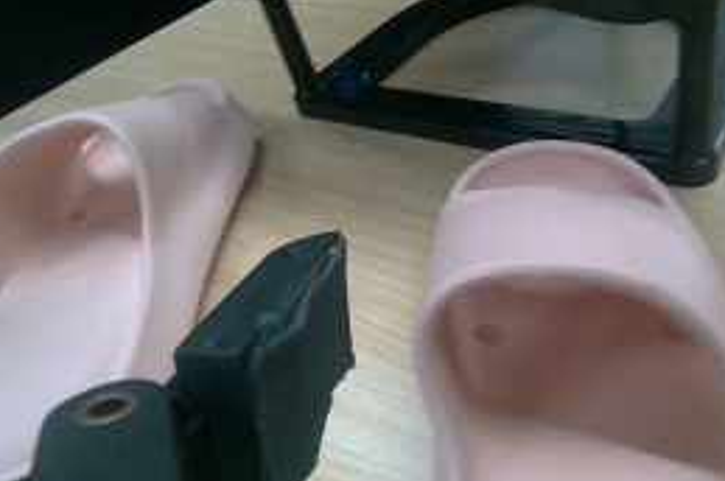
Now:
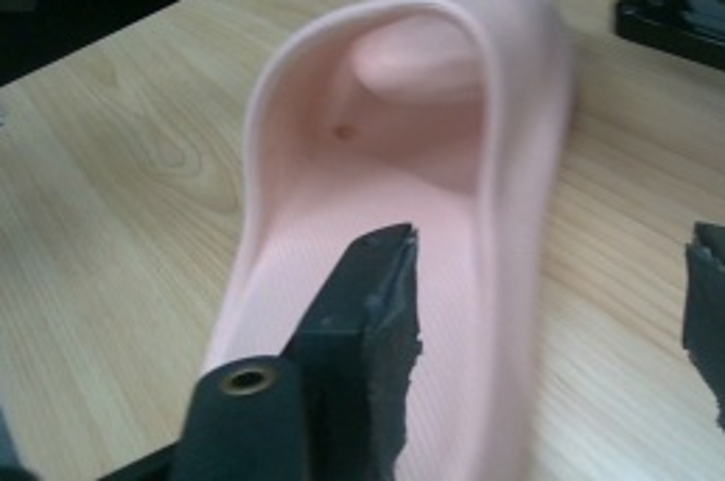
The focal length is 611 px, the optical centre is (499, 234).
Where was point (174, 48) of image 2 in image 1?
out of view
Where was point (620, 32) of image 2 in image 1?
[302, 112]
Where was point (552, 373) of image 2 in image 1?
hidden
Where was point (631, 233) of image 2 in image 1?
hidden
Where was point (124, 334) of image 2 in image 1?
out of view
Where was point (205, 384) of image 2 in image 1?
on the gripper
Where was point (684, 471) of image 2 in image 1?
hidden
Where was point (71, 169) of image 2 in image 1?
out of view
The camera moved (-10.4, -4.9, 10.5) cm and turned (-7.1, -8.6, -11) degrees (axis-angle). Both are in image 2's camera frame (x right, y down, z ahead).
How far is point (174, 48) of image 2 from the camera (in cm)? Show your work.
Same point in image 1: out of view, so can't triangulate
Depth by eye ≈ 35.2 cm
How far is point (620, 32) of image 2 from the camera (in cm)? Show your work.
Same point in image 1: (302, 112)
Lens distortion: small
Corrected for the turn = (302, 112) rotated by (7.1, 8.6, 11) degrees = (427, 9)
Parallax in x = 427 - 620 = -193 px
Pixels from centre = 427 - 499 = -72 px
Depth = (focal length * move right - pixels from centre * move ahead) / parallax = (611 * (-10.4) - (-72) * 10.5) / (-193) = (-6354.4 - (-756)) / (-193) = -5598.4 / (-193) = 29.0 cm
